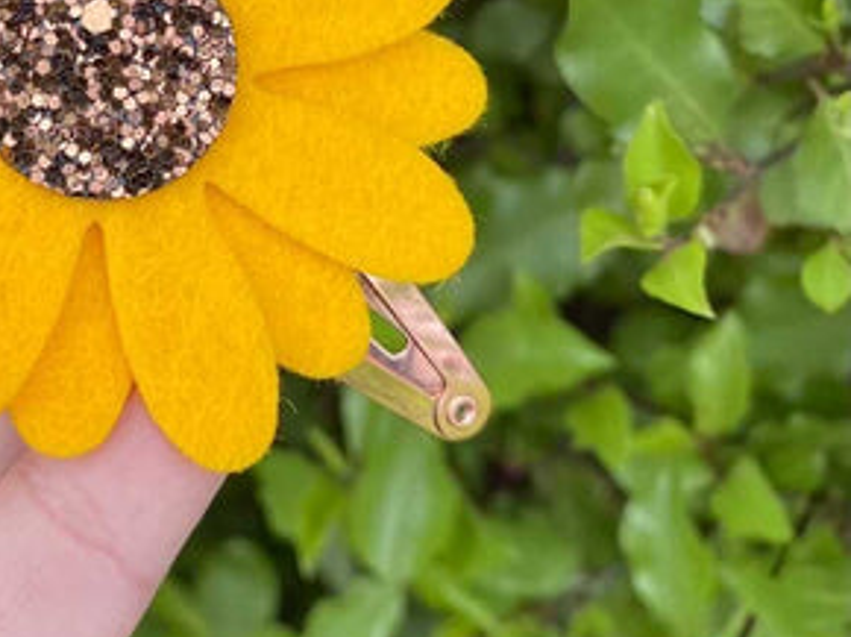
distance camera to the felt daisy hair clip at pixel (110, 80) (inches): 9.4
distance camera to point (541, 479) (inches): 13.4
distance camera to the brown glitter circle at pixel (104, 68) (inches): 9.4
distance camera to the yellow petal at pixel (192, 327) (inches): 9.6
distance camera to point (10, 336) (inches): 9.6
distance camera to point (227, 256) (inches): 9.7
